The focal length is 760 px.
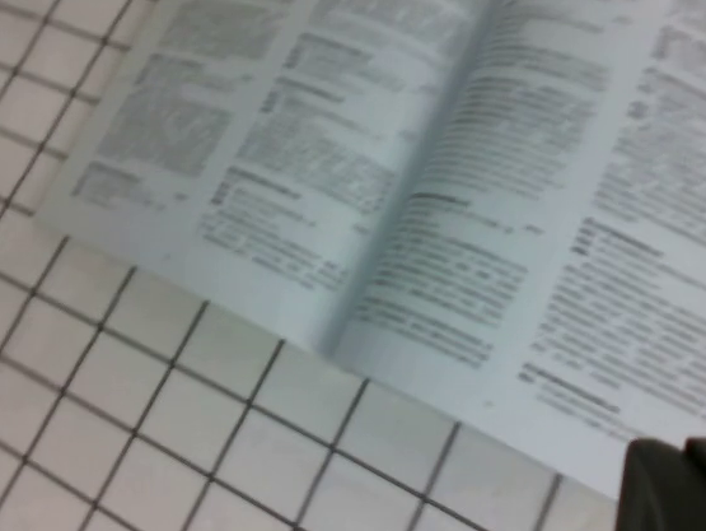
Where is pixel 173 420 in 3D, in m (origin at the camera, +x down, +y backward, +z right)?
(0.080, -0.391, -0.092)

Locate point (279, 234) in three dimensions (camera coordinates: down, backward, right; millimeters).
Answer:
(-17, -415, -40)

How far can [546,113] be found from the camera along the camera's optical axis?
15.42 inches

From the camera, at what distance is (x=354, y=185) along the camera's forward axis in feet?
1.36

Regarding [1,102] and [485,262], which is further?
[1,102]

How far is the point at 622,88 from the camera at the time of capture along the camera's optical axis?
1.265 ft

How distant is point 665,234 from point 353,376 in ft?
0.53

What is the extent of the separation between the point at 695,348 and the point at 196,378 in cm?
24.0

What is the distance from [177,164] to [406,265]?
156mm

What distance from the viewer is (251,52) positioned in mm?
465

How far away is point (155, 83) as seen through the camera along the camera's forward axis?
0.47m

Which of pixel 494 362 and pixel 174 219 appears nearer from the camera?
pixel 494 362

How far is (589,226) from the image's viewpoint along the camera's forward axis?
36.3 centimetres

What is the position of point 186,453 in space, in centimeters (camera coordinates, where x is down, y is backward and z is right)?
(9.5, -38.3, -8.4)

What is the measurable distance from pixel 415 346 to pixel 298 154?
13.6 cm

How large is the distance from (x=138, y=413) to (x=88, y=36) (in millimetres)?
251

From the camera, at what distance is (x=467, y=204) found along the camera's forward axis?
38.3 centimetres

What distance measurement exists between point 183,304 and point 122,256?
1.93 inches

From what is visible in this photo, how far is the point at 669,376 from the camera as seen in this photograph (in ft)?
1.08

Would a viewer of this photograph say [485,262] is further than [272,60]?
No

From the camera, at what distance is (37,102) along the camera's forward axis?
1.605 ft
